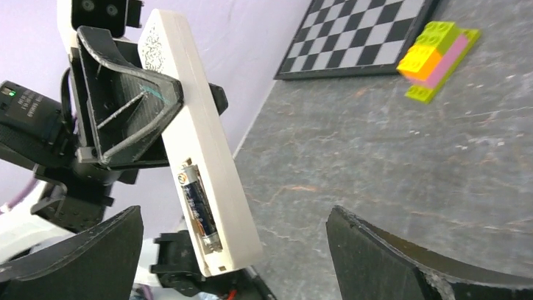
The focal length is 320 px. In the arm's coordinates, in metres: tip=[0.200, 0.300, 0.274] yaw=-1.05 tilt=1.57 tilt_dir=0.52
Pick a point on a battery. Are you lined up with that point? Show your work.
Battery: at (188, 178)
Spot straight below the gripper: (240, 213)
Gap right in the image ≈ -0.017 m
Gap up in the image ≈ 0.022 m
Image right, in the arm's axes = (cos(yaw), sin(yaw)) = (cos(-1.05), sin(-1.05)) = (0.498, -0.867)
Image up, in the arm's axes = (-sin(yaw), cos(yaw)) = (0.867, 0.498)
Move = gap right · image right + gap up · image up = -0.017 · (0.498, -0.867) + 0.022 · (0.867, 0.498) = (0.011, 0.026) m
Target = tip + move = (0.200, 0.300) + (0.011, 0.026) = (0.211, 0.326) m
Length of the move = √(0.011² + 0.026²) = 0.028 m
Lined up (within 0.02 m)? 0.028 ≥ 0.02, so no
